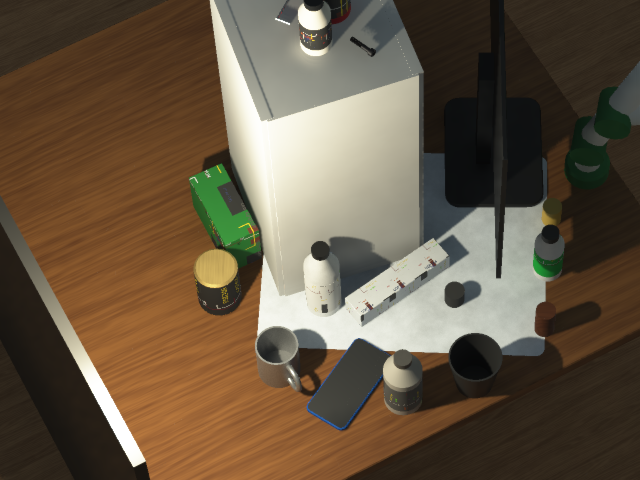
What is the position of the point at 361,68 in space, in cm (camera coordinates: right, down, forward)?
(6.3, -26.0, 379.5)

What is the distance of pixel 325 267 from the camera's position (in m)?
4.101

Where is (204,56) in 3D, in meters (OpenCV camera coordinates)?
(-0.208, -0.330, 4.493)

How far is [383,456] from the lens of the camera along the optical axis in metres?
4.102

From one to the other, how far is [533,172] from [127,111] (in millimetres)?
729

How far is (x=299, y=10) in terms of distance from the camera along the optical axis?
3745 mm

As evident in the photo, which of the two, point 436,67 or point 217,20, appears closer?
point 217,20

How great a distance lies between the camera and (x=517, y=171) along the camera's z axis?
4.342m

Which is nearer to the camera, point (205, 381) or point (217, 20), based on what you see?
point (217, 20)

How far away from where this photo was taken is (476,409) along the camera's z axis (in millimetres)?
4137

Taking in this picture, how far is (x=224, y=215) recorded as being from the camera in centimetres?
421.7

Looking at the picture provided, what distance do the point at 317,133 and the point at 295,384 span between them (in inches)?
20.05

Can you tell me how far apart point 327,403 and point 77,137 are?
690 mm

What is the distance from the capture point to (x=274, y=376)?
13.553 ft

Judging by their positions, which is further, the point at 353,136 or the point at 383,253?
the point at 383,253

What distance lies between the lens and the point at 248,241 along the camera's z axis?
421.8 cm

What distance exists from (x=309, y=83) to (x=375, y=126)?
0.147 m
